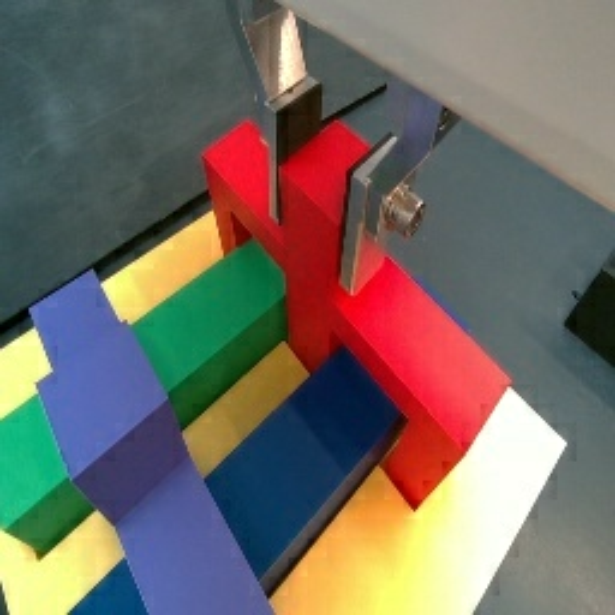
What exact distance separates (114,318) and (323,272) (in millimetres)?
97

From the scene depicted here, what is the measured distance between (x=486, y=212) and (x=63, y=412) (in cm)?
36.1

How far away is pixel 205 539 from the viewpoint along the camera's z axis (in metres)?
0.13

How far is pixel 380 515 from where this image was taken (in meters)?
0.17

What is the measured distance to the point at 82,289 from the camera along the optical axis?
17.7 centimetres

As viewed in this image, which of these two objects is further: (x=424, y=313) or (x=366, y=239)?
(x=424, y=313)

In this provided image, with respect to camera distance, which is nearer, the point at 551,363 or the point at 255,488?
the point at 255,488

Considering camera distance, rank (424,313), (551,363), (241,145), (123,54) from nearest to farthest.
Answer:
(424,313) < (241,145) < (551,363) < (123,54)

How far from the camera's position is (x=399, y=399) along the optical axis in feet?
0.48

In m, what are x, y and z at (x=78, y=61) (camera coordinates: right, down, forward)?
(-0.174, -0.147, 0.293)

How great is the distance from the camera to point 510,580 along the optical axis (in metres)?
0.21

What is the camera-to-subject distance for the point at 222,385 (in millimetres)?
199

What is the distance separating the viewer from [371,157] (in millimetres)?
111

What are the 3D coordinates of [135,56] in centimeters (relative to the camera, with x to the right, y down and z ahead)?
(-13.8, -16.0, 31.3)

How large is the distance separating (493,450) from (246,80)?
1.046ft

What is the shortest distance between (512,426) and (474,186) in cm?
23.7

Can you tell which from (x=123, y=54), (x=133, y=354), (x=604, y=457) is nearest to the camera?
(x=133, y=354)

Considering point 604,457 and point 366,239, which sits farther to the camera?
point 604,457

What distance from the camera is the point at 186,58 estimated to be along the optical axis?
33.3 cm

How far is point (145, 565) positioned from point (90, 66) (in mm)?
296

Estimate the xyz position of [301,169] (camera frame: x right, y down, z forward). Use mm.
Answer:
(0, -38, 134)

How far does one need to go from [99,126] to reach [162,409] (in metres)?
0.26

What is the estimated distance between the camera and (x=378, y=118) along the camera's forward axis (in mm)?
431
